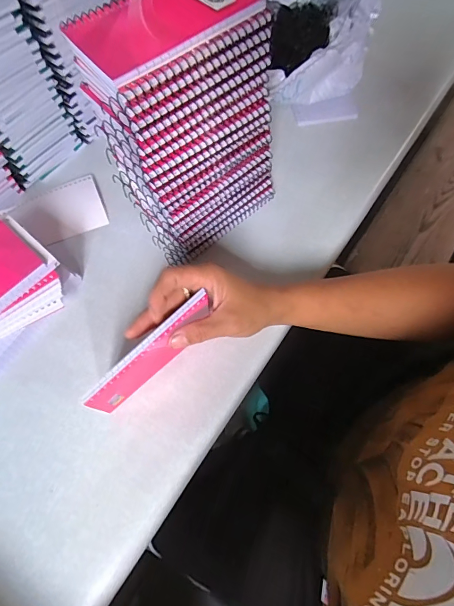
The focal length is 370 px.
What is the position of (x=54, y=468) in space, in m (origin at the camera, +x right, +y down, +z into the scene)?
(-0.157, 0.149, 0.331)

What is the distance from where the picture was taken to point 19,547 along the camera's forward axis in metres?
0.306

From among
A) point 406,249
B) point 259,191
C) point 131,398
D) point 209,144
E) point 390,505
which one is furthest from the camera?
point 406,249

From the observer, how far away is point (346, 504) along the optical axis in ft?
1.056

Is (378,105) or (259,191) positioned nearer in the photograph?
(259,191)

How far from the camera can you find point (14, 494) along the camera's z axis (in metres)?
0.321

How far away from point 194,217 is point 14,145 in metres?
0.236

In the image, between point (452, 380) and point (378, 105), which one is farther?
point (378, 105)

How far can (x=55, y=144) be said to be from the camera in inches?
17.64

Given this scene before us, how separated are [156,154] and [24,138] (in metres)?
0.228

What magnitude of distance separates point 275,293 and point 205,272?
0.231 feet

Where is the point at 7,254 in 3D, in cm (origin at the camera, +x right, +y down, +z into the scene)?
(-20.5, -4.6, 33.3)

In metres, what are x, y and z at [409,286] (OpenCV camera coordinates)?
(0.168, -0.016, 0.354)

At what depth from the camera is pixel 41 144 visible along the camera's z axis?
1.421 ft

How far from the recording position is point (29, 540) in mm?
307

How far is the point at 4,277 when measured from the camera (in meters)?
0.326

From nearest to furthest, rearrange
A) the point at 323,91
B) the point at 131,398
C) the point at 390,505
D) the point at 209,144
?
the point at 390,505 → the point at 209,144 → the point at 131,398 → the point at 323,91

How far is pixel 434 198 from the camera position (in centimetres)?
119.9

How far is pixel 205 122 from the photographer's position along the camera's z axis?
303 mm

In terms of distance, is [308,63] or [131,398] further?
[308,63]

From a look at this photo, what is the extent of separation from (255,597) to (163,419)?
25.6 cm

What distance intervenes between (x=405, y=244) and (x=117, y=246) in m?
0.989
